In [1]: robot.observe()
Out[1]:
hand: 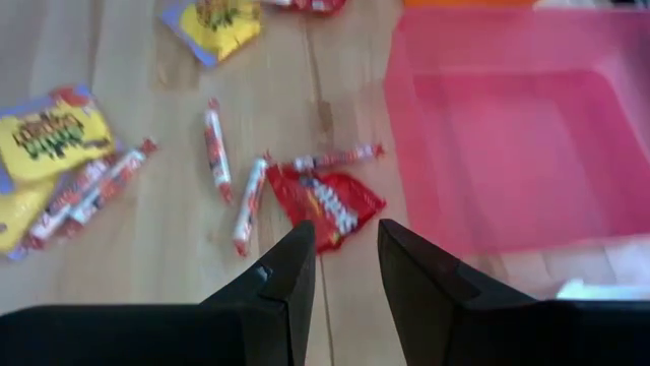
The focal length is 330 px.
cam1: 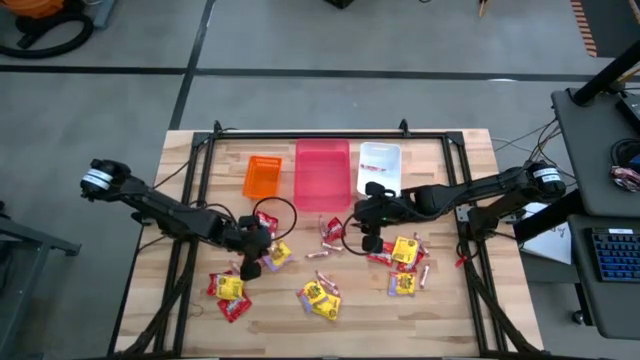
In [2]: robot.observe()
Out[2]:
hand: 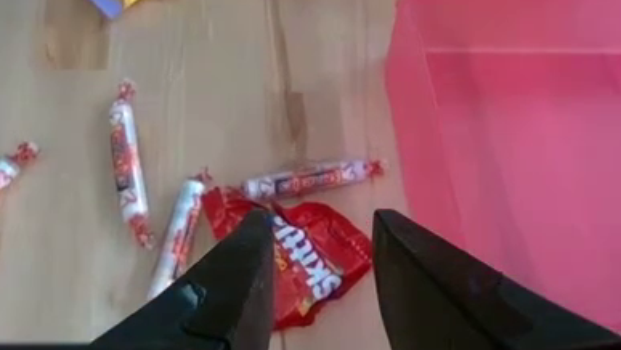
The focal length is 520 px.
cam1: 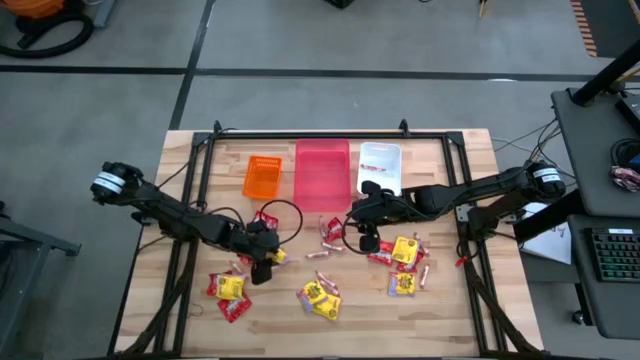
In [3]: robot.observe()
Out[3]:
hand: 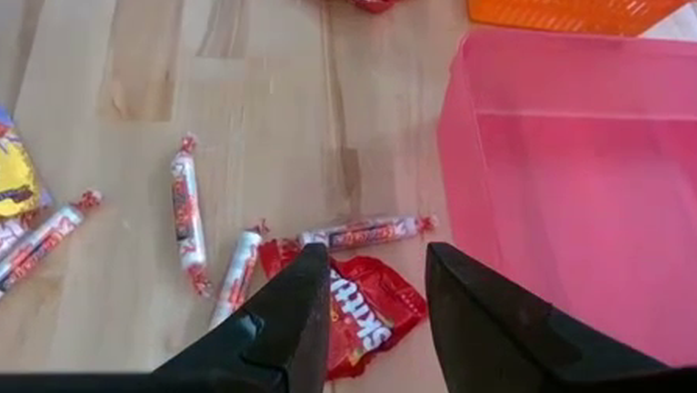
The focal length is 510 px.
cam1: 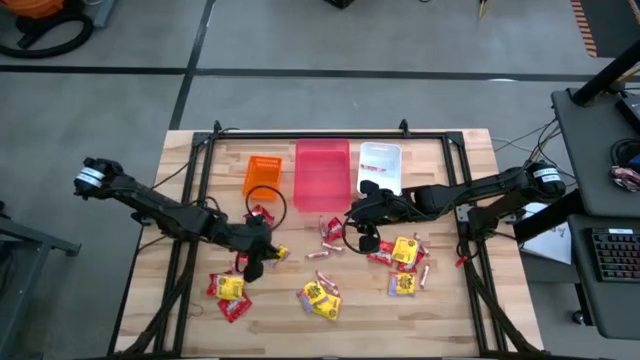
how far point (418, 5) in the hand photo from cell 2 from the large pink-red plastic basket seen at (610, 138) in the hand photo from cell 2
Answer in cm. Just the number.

14.4

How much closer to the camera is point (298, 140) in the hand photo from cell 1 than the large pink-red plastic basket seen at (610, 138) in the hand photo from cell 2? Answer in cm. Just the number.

4.8

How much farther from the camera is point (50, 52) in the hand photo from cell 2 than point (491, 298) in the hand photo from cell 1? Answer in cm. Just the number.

22.5

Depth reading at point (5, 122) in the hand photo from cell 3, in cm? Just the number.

27.7

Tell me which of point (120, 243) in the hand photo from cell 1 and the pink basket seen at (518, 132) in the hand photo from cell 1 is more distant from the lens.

pink basket seen at (518, 132) in the hand photo from cell 1

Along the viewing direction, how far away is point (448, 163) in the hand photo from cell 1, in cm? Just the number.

28.1

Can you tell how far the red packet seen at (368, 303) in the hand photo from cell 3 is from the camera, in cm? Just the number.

24.9

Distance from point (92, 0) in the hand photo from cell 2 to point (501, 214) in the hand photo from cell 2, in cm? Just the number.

26.5

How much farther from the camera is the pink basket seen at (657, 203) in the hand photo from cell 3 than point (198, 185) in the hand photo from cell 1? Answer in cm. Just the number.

6.9

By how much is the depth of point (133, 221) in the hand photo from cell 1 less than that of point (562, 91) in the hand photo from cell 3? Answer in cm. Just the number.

9.5

